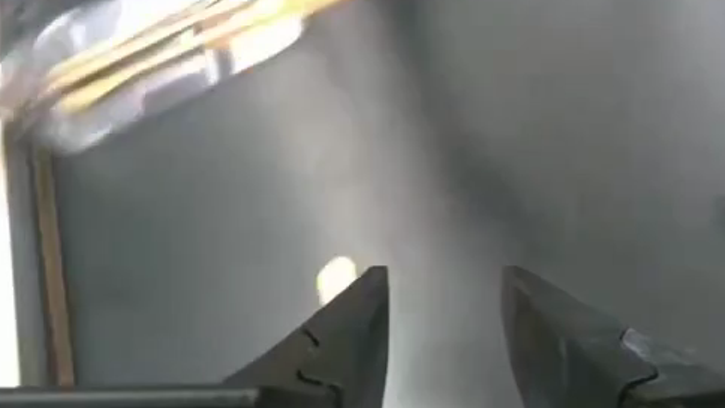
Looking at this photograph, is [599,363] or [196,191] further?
[196,191]

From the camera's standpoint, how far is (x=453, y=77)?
36.7 cm

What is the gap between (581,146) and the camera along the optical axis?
1.077 ft

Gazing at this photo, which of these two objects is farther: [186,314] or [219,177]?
[219,177]

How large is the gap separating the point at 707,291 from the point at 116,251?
411 mm

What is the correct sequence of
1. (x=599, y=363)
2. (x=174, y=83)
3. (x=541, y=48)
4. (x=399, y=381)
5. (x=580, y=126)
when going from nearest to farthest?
(x=599, y=363) → (x=399, y=381) → (x=580, y=126) → (x=541, y=48) → (x=174, y=83)

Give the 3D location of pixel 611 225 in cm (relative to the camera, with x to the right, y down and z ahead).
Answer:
(16.5, 1.4, 30.7)

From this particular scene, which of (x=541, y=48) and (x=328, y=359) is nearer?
(x=328, y=359)

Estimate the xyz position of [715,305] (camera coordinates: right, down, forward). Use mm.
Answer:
(217, 62, 279)

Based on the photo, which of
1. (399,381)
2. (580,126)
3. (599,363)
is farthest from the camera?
(580,126)

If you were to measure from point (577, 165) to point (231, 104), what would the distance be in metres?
0.270

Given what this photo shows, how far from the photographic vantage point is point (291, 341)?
0.233ft

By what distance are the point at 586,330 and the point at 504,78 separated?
31.7 centimetres

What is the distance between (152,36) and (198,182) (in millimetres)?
146

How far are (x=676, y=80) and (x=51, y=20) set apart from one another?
20.72 inches

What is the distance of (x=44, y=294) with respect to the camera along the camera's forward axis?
373 millimetres

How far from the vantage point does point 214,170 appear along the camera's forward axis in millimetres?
384

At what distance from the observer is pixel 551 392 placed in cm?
7.7

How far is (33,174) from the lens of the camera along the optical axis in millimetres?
411

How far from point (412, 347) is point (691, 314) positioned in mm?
174

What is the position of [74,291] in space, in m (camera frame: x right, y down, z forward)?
(-0.213, 0.065, 0.376)

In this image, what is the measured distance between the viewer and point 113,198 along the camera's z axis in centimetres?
39.5

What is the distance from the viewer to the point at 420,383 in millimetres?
303
